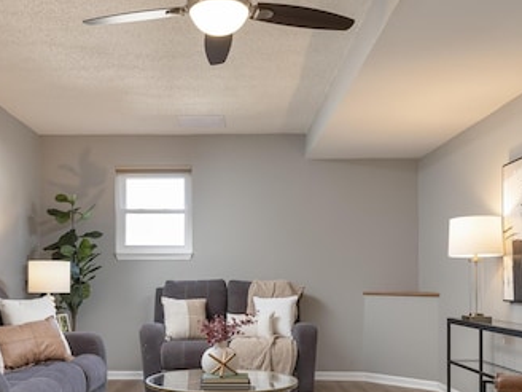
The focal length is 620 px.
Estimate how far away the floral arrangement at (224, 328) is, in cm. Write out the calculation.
Endpoints: (201, 327), (253, 324)
Real size ~ 31.7 cm
Size in pixels = sqrt((253 - 201)**2 + (327 - 324)**2) = 52 px
Depth = focal length * real size / size in pixels = 620 * 31.7 / 52 = 378.0 cm
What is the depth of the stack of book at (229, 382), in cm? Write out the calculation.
Endpoints: (200, 383), (250, 381)
Real size ~ 28.3 cm
Size in pixels = sqrt((250 - 200)**2 + (383 - 381)**2) = 50 px
Depth = focal length * real size / size in pixels = 620 * 28.3 / 50 = 350.9 cm
